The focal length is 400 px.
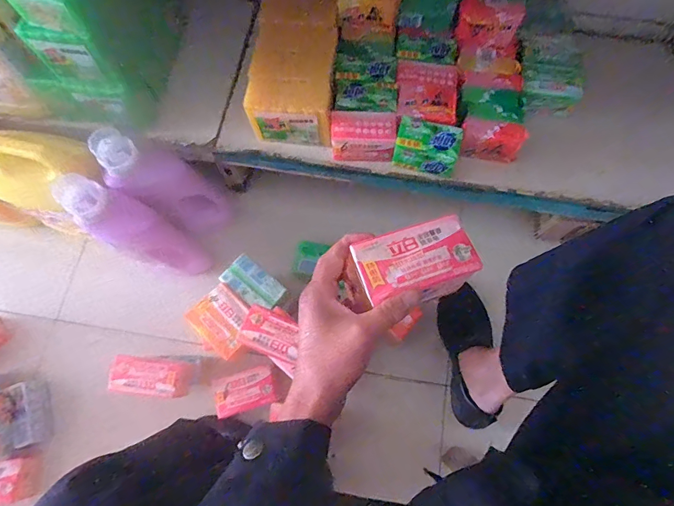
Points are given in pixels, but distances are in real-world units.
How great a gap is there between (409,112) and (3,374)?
0.901 metres

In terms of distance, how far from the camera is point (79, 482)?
322mm

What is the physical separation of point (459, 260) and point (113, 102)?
0.653m

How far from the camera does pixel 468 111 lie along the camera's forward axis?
68.2 cm

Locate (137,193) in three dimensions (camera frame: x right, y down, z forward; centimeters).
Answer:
(-32.8, -9.8, 67.6)

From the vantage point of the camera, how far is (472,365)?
0.705 m

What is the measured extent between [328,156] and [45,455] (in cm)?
75.6

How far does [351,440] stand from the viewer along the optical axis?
2.379 feet

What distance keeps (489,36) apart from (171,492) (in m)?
0.779

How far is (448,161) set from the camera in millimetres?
670

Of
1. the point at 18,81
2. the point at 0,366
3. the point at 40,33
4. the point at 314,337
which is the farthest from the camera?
the point at 0,366

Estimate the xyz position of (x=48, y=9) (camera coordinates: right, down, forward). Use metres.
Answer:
(-0.385, -0.325, 0.551)

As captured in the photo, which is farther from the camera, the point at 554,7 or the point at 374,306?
the point at 554,7

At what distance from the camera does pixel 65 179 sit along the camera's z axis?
0.597 m

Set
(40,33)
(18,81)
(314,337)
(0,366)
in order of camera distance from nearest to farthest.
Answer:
(314,337) < (40,33) < (18,81) < (0,366)

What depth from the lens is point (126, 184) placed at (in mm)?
662

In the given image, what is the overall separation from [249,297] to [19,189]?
429mm

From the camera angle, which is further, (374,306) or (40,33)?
(40,33)

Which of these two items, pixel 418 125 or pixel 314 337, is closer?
pixel 314 337

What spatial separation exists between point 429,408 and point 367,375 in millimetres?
133

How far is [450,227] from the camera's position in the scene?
36.8 centimetres

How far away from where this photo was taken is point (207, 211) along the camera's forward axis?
30.56 inches

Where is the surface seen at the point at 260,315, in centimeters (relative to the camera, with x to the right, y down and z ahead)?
(-10.8, 9.0, 58.6)
